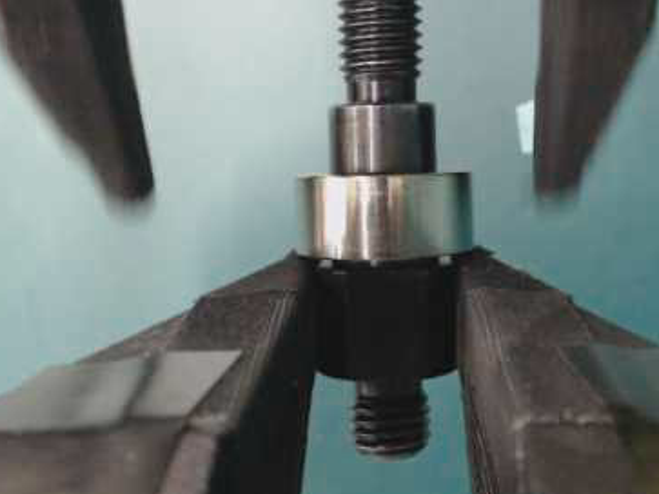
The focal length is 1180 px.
Prompt: what is distance of the shaft located at <380, 133> to the camera
Options: 140.2 centimetres | 31.3 centimetres | 14.8 centimetres | 66.2 centimetres
Response: 14.8 centimetres

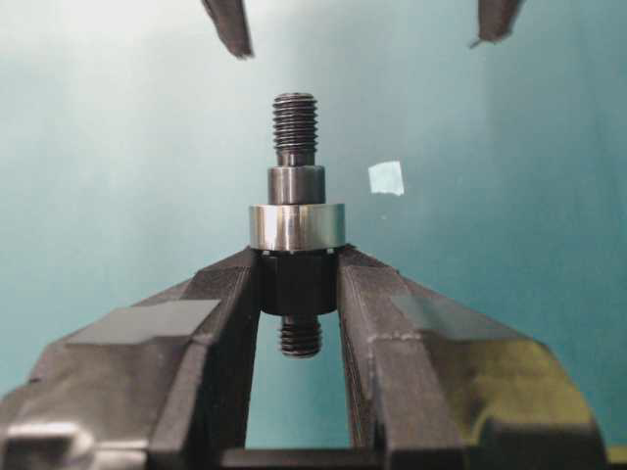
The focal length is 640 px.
Prompt: what is distance of the washer located at <297, 226> to the camera
Options: 14.4 centimetres | 6.7 centimetres
Response: 14.4 centimetres

